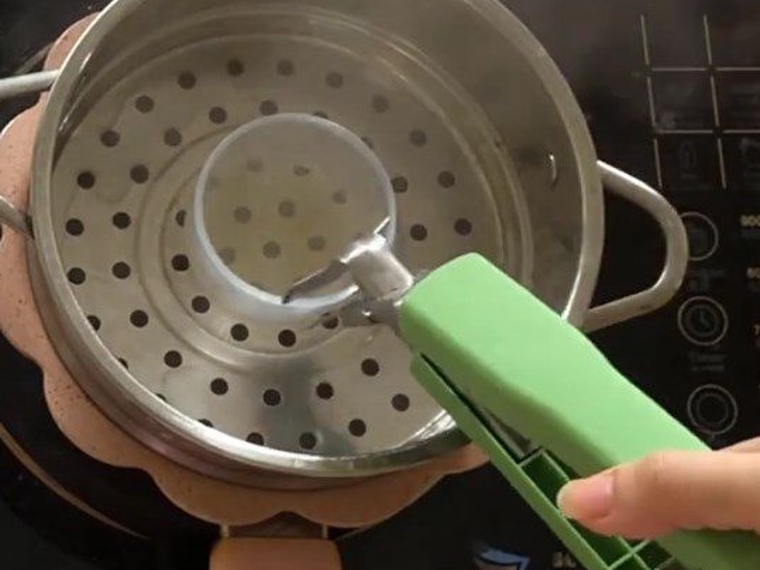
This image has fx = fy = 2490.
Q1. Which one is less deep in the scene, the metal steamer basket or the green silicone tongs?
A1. green silicone tongs

